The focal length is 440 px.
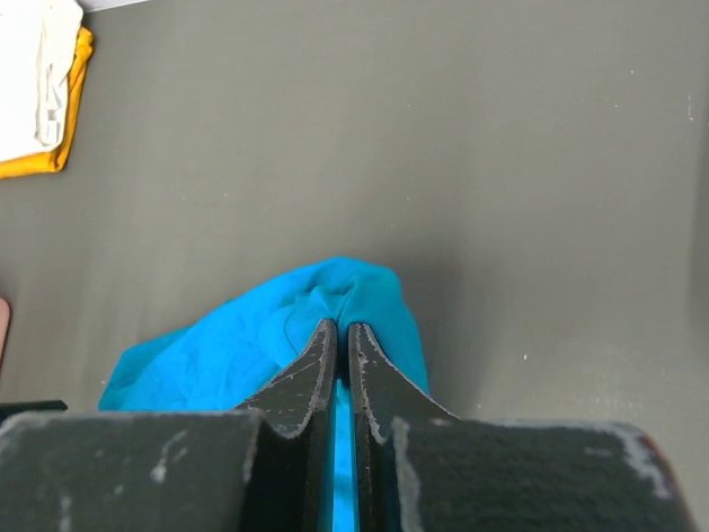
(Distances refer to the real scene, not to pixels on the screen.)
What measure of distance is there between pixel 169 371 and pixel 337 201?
0.213 metres

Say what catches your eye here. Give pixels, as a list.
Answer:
- cloth (255,345)

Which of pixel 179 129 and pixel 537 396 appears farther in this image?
pixel 179 129

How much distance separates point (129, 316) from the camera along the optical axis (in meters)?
0.491

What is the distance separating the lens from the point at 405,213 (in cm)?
38.7

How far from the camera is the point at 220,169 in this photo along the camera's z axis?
1.552 feet

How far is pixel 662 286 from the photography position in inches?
12.08

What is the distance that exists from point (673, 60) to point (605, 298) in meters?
0.185

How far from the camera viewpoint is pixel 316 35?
452 mm

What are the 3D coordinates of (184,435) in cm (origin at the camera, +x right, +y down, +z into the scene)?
(-1.3, 1.3, 3.2)

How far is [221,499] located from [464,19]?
1.466 feet

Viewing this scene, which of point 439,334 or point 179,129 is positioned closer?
point 439,334

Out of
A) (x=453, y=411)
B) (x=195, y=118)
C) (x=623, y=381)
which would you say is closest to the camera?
(x=623, y=381)

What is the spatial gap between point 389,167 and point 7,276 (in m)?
0.537

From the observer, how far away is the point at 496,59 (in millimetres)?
377

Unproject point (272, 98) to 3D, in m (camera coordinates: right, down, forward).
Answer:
(-0.086, -0.175, 0.461)

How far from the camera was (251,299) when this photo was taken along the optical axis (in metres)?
0.356

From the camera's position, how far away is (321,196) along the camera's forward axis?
1.382ft
